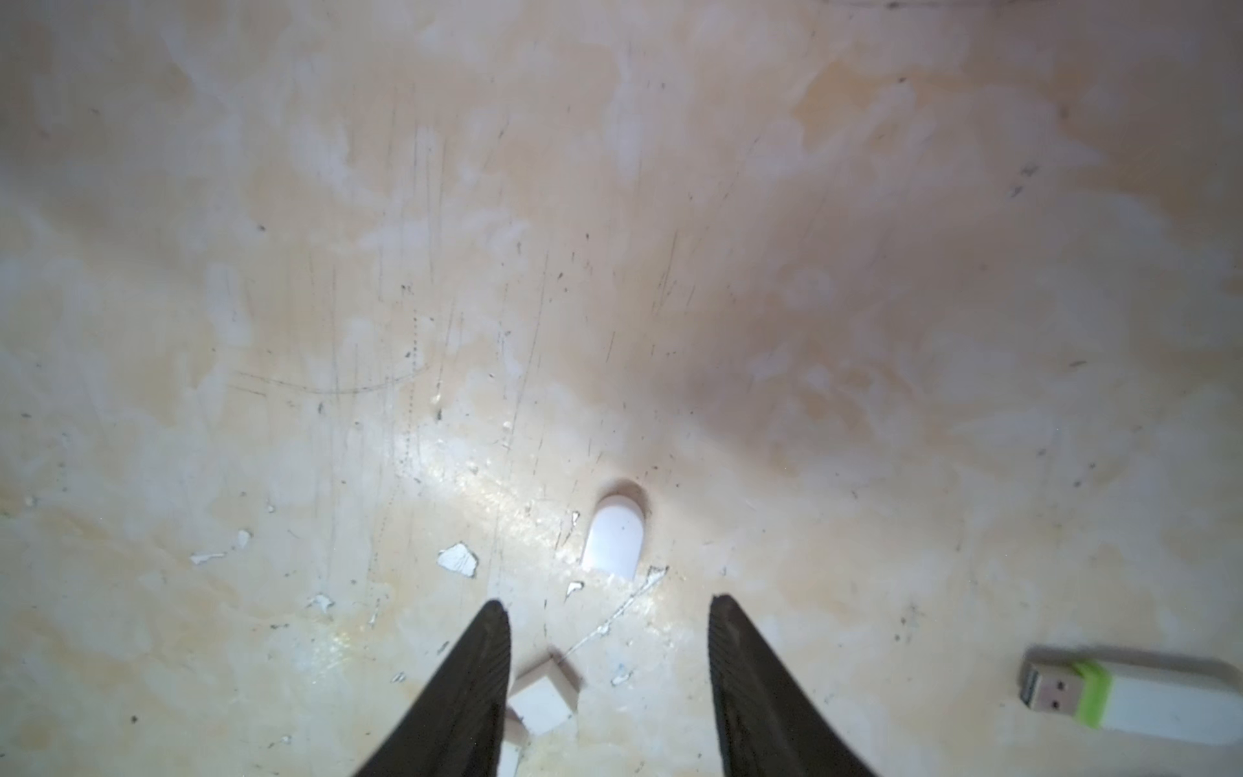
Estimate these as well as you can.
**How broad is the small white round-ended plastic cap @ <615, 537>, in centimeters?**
1.7 centimeters

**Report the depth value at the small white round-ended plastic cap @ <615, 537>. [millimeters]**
133 millimeters

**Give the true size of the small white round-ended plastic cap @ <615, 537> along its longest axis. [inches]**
0.9 inches

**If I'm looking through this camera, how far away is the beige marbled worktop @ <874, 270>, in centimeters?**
11.6 centimeters

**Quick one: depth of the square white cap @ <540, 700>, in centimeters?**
14.4 centimeters

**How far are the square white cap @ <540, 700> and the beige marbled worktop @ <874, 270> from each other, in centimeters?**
15.9 centimeters

